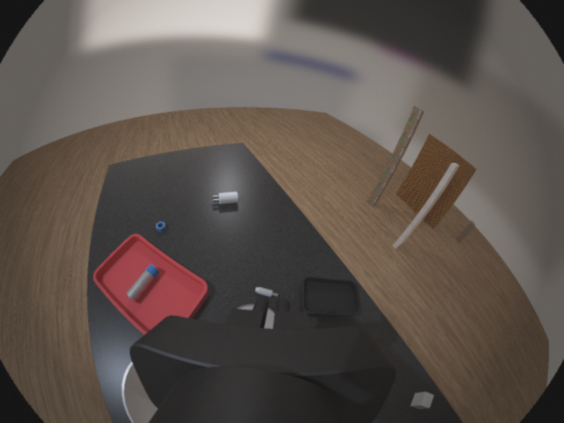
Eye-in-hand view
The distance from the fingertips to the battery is 23.5 centimeters.
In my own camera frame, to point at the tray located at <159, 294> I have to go down.
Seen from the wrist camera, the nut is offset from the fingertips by 23.9 centimeters to the left.
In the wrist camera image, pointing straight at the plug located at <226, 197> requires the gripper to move up.
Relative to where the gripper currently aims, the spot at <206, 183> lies 19.7 centimeters to the left and 15.7 centimeters up.
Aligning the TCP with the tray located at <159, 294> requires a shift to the left.
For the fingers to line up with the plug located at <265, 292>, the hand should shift 2.2 centimeters to the left.
